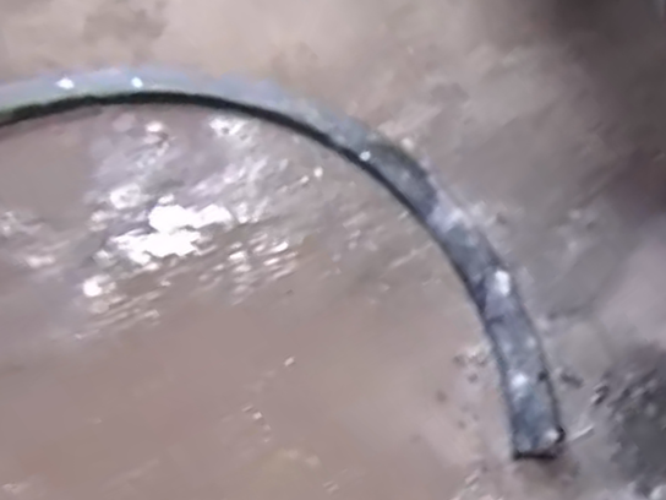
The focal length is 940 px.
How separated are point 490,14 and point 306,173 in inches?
12.24

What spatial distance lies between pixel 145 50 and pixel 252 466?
54.8 cm

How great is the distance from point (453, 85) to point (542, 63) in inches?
4.24

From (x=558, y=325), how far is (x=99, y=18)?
25.76 inches

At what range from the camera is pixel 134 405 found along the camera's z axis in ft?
3.037

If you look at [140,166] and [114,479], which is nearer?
[114,479]

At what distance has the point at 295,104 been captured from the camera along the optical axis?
106.1 centimetres

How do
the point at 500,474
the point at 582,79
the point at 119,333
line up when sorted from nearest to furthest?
the point at 500,474
the point at 119,333
the point at 582,79

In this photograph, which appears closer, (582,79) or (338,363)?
(338,363)

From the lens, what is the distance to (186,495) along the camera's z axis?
87.0cm

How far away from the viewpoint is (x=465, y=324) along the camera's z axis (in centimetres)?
94.2

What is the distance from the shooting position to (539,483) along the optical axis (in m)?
0.859

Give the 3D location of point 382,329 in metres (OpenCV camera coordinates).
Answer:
(0.051, 0.080, 0.957)

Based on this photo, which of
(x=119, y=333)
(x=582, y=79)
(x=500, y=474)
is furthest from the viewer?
(x=582, y=79)

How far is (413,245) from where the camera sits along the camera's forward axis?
989 millimetres

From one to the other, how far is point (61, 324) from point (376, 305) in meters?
0.318

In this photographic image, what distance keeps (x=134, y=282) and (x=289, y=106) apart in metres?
0.262

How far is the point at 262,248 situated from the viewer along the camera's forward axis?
1003 millimetres

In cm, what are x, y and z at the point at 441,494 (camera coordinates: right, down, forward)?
(9.9, 22.4, 85.7)

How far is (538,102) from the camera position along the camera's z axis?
1.053 meters

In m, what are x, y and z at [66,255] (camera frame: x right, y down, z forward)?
(-0.276, 0.006, 0.997)

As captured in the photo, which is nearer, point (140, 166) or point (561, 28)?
point (140, 166)

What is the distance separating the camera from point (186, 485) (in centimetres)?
87.5
